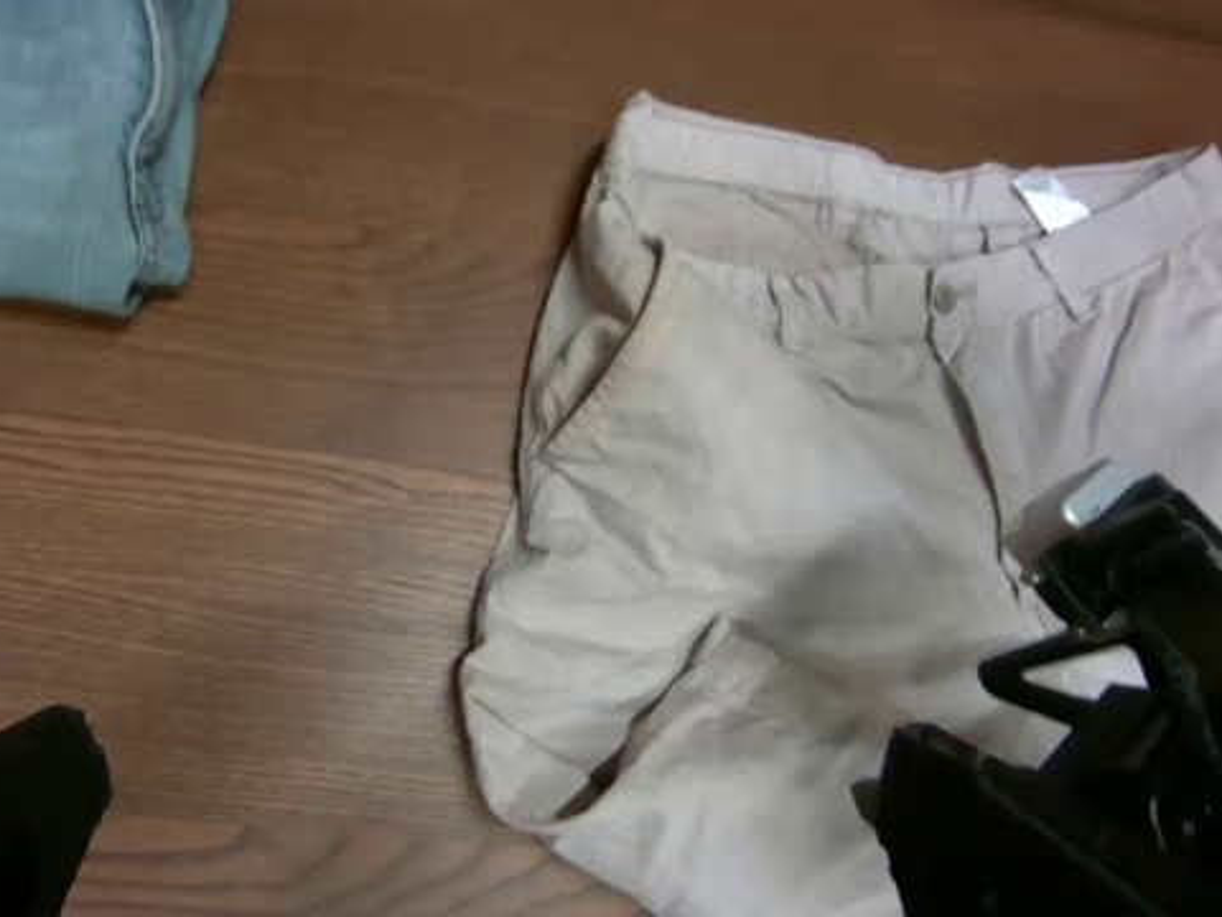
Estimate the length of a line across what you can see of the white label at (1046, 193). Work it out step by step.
True span ≈ 4.1 cm
Edges: (1029, 170), (1070, 225)
Span in the image = √((1070 − 1029)² + (225 − 170)²) = 69 px
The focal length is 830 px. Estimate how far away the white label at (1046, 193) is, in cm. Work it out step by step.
Distance from the camera = focal length × true span ÷ span in the image = 830 × 4.1 ÷ 69 = 49.3 cm
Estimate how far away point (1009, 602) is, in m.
0.405
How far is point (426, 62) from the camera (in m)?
0.461
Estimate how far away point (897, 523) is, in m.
0.384
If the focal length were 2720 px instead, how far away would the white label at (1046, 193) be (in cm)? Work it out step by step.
Distance from the camera = focal length × true span ÷ span in the image = 2720 × 4.1 ÷ 69 = 161.6 cm
